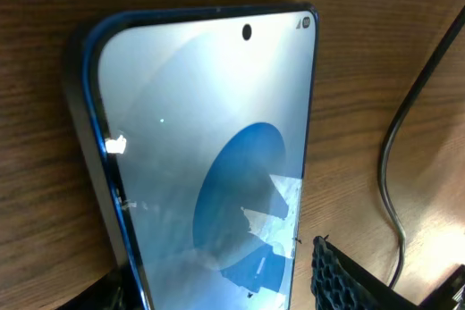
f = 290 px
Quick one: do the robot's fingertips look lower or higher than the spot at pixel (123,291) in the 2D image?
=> Higher.
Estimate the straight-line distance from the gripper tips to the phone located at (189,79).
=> Approx. 6.0 cm.
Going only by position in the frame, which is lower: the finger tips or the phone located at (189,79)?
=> The finger tips.
